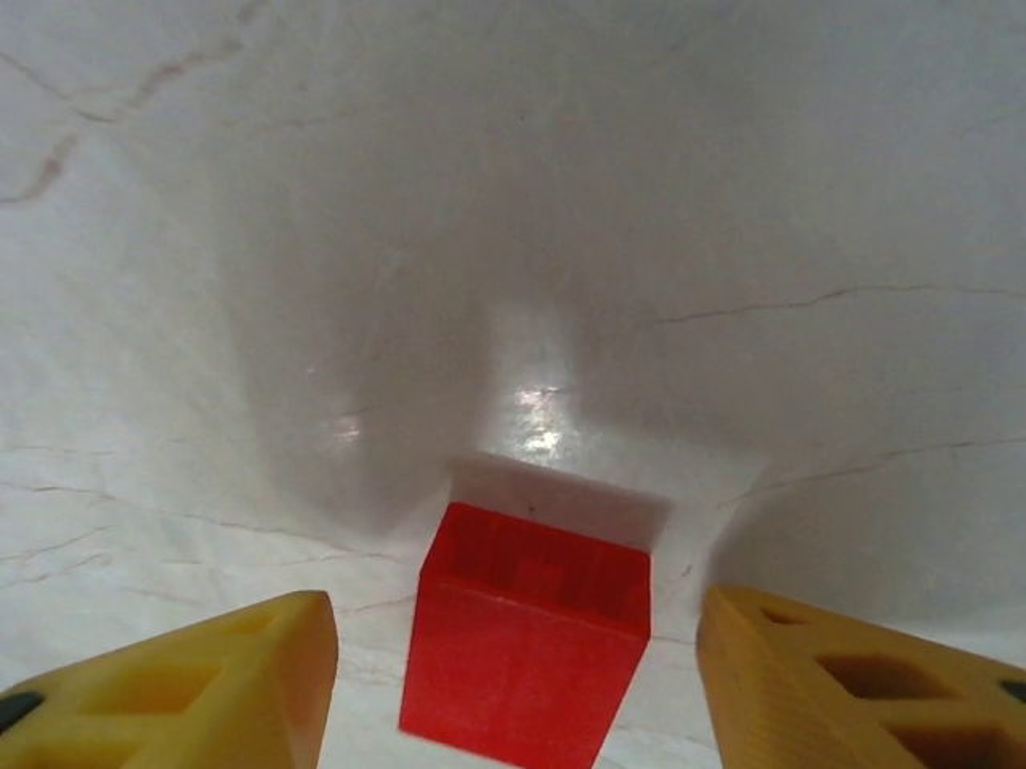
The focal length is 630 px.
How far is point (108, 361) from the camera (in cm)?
9.7
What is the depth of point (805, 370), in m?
0.076
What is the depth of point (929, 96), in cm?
6.1
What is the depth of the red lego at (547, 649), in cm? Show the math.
Real span ≈ 3.1 cm
Endpoints: (414, 612), (633, 673)
Span in the image = √((633 − 414)² + (673 − 612)²) = 227 px
Distance from the camera = focal length × real span ÷ span in the image = 630 × 3.1 ÷ 227 = 8.6 cm
